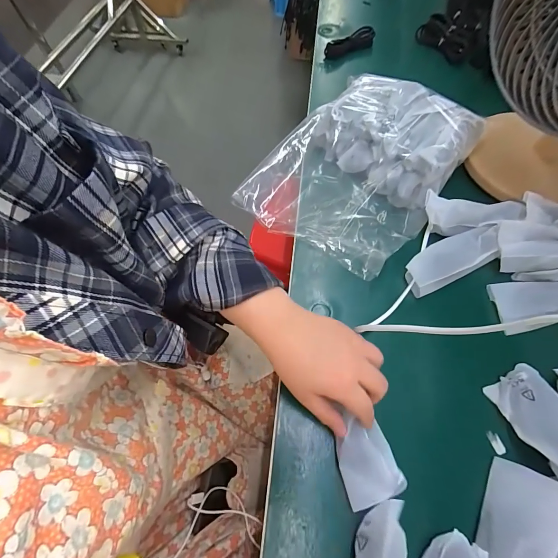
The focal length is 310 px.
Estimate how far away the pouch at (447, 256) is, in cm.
37.6
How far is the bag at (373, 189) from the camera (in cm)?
43.2
